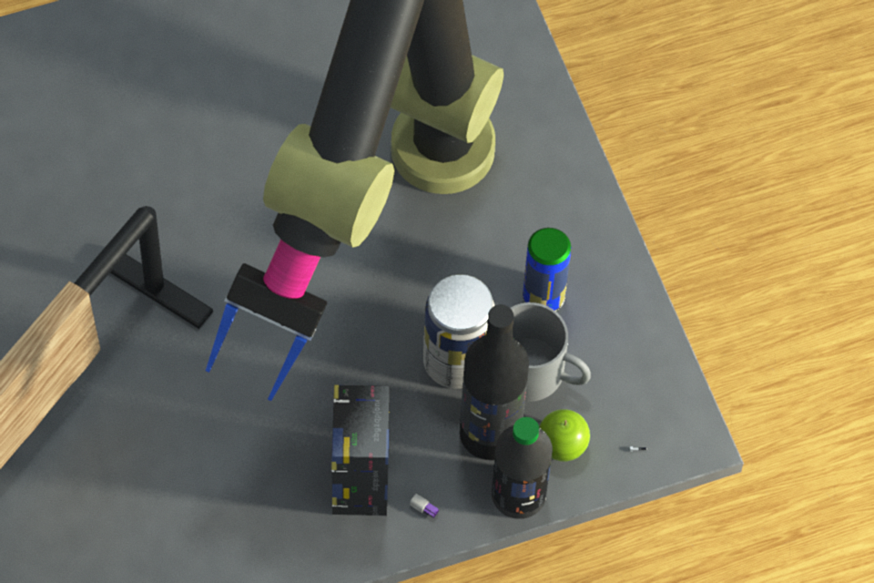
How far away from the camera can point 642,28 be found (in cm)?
513.4

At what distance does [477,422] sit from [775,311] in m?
1.355

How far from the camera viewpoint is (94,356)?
3689mm

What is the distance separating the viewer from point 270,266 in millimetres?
3402

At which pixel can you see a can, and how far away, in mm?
(546,268), 3695 mm

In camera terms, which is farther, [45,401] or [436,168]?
[436,168]

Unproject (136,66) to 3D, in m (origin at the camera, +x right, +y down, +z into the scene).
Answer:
(-0.393, -0.294, 3.966)

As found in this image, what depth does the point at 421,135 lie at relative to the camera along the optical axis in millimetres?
3831

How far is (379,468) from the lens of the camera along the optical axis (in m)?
3.549

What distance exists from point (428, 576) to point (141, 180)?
102.1 cm

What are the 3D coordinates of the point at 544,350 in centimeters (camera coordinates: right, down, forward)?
(13.4, 7.3, 377.5)

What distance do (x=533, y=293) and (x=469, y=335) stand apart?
0.530ft

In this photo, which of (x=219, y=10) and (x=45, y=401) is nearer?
(x=45, y=401)

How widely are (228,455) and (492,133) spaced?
1.806ft

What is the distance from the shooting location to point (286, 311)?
134.39 inches

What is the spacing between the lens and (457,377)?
371.8 cm

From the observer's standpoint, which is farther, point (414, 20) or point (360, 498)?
point (360, 498)

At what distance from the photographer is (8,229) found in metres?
3.844
